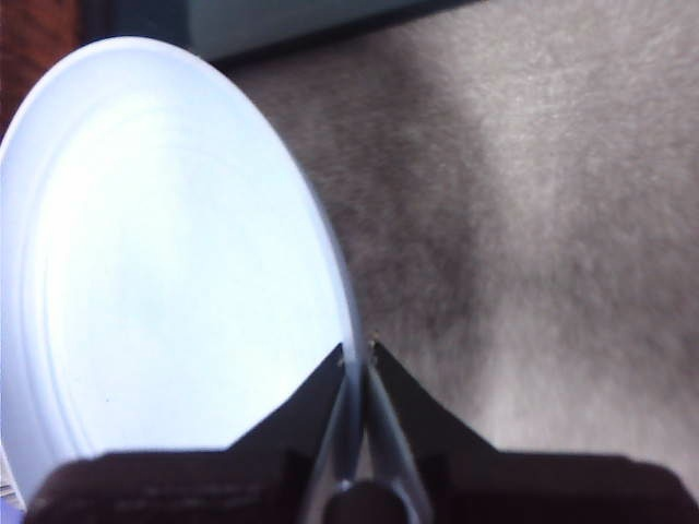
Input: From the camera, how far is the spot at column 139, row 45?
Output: 14.8 centimeters
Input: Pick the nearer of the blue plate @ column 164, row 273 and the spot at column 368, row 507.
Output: The spot at column 368, row 507
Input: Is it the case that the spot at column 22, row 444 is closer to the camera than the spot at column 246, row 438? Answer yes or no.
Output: No
